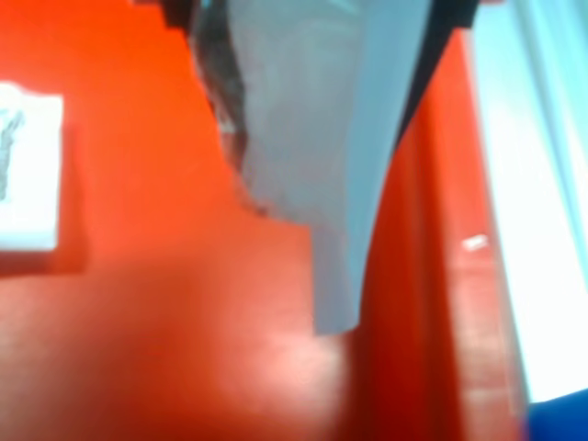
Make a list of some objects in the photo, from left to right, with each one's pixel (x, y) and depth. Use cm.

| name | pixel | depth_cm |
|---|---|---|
| white box | [30, 124] | 22.3 |
| blue object | [565, 418] | 20.0 |

